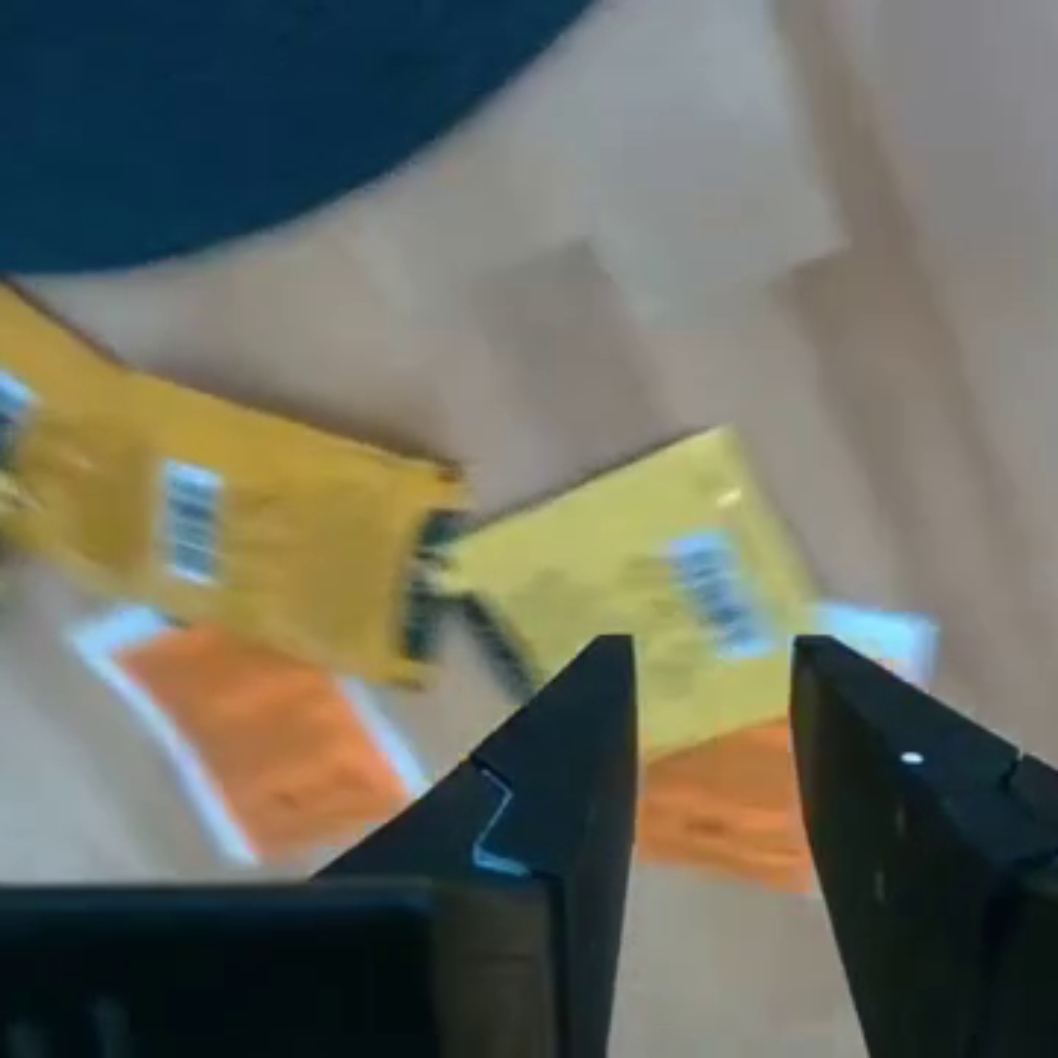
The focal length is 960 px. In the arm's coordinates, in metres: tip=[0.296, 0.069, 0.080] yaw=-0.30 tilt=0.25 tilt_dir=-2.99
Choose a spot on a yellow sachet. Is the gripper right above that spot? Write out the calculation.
Yellow sachet: at (650, 556)
Where the gripper would land: (796, 419)
Gap right in the picture ≈ -0.029 m
Gap up in the picture ≈ -0.033 m
Picture right, in the arm's axes = (cos(yaw), sin(yaw)) = (cos(-0.30), sin(-0.30)) = (0.955, -0.296)
Picture up, in the arm's axes = (-sin(yaw), cos(yaw)) = (0.296, 0.955)
Move = gap right × picture right + gap up × picture up = -0.029 × (0.955, -0.296) + (-0.033) × (0.296, 0.955) = (-0.037, -0.023) m
Target = tip + move = (0.296, 0.069) + (-0.037, -0.023) = (0.259, 0.046) m
Distance to move = √((-0.037)² + (-0.023)²) = 0.044 m
Lined up (within 0.02 m)? 0.044 ≥ 0.02, so no
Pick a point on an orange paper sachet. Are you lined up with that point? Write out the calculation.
Orange paper sachet: at (298, 765)
Where the gripper would land: (796, 419)
Gap right in the picture ≈ -0.122 m
Gap up in the picture ≈ -0.105 m
Picture right, in the arm's axes = (cos(yaw), sin(yaw)) = (cos(-0.30), sin(-0.30)) = (0.955, -0.296)
Picture up, in the arm's axes = (-sin(yaw), cos(yaw)) = (0.296, 0.955)
Move = gap right × picture right + gap up × picture up = -0.122 × (0.955, -0.296) + (-0.105) × (0.296, 0.955) = (-0.148, -0.064) m
Target = tip + move = (0.296, 0.069) + (-0.148, -0.064) = (0.148, 0.005) m
Distance to move = √((-0.148)² + (-0.064)²) = 0.161 m
Lined up (within 0.02 m)? 0.161 ≥ 0.02, so no
